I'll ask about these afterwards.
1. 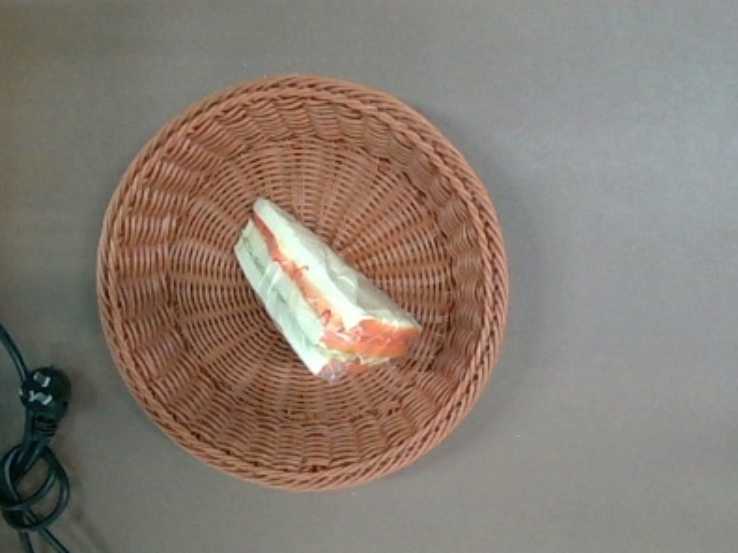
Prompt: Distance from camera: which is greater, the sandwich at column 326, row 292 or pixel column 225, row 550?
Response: pixel column 225, row 550

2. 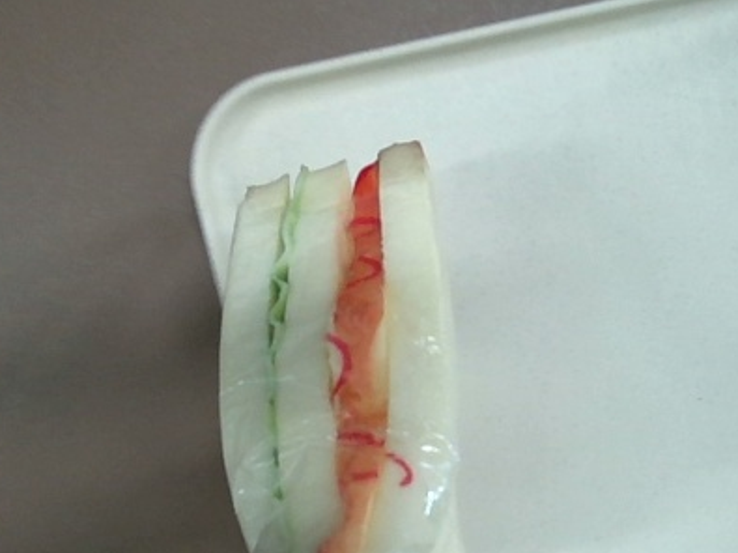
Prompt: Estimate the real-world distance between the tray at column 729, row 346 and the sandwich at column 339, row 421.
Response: approximately 19.3cm

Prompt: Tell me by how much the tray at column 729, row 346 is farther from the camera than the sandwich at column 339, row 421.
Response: approximately 13.3cm

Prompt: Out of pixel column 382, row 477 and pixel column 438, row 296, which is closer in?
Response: pixel column 382, row 477

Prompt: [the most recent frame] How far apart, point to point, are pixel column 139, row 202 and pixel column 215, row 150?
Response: approximately 3.4cm

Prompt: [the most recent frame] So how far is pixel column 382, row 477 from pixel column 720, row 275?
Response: approximately 19.0cm

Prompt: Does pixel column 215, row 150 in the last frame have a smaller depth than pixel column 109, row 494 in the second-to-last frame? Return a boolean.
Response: true

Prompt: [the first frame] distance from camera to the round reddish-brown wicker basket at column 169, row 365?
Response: approximately 55.2cm

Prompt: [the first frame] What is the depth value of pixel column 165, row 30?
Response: approximately 55.8cm

